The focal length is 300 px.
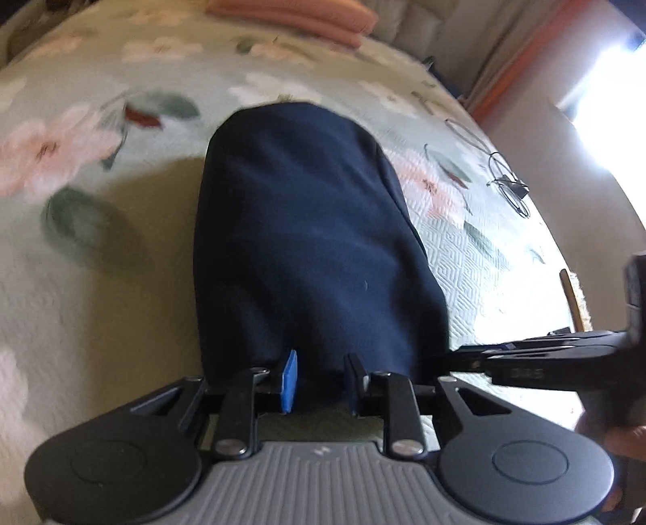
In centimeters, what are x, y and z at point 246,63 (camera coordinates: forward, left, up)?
(52.8, 16.4, 49.9)

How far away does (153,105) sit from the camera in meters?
0.35

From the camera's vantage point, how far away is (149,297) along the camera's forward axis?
236 mm

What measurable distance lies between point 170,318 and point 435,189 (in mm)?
516

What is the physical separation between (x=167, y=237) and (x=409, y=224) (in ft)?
0.80

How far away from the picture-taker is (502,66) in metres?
1.31

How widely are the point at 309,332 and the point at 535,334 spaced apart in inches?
20.69

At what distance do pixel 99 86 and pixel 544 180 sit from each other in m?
2.04

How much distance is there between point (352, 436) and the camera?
0.24m

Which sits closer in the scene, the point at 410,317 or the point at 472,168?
the point at 410,317

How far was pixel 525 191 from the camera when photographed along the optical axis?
814mm

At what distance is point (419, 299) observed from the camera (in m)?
0.27

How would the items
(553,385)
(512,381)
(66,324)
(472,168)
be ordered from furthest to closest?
(472,168) → (66,324) → (512,381) → (553,385)

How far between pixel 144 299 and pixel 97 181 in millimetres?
165

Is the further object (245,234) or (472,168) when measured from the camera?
(472,168)

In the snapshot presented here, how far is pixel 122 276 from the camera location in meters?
0.23

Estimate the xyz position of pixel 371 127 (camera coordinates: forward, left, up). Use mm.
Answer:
(567, -108, 333)

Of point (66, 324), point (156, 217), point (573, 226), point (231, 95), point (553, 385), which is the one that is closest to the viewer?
point (553, 385)

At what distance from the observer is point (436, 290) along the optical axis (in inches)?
11.05

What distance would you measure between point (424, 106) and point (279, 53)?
523 mm

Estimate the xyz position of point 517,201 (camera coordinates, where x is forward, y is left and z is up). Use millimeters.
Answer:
(794, -633, 273)

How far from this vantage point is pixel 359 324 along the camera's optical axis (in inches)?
8.04
